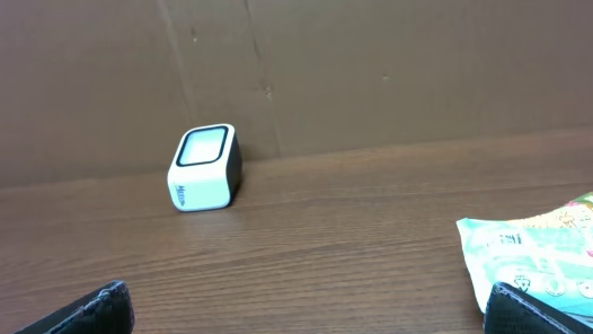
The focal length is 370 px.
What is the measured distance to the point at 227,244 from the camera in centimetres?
45.0

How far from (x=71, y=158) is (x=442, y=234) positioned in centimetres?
72.8

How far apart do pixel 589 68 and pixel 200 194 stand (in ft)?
1.932

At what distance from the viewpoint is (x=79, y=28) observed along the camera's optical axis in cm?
62.6

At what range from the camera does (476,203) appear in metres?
0.424

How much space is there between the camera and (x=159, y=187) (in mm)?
644

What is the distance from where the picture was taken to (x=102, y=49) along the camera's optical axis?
63.5 cm

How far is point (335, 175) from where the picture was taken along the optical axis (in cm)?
55.6

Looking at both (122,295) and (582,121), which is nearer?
(122,295)

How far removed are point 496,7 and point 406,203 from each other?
0.307 meters

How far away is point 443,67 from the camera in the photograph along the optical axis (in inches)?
21.55

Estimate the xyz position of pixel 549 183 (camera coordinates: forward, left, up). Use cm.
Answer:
(42.9, -30.5, -2.0)

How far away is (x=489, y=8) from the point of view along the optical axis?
50.1cm

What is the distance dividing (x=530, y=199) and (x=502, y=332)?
1.286 feet

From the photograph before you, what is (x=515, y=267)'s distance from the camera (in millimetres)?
234

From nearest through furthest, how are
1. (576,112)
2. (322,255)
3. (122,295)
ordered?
(122,295) → (322,255) → (576,112)

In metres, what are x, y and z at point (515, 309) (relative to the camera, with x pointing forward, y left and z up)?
(0.079, -0.049, -0.032)

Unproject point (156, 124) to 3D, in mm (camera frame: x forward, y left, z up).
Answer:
(685, 260, 78)

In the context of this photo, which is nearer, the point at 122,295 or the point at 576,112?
the point at 122,295

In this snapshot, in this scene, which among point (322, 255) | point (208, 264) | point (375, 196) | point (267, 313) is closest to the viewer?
point (267, 313)

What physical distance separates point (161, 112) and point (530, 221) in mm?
596

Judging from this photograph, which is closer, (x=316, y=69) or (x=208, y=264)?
(x=208, y=264)

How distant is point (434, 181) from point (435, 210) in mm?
70
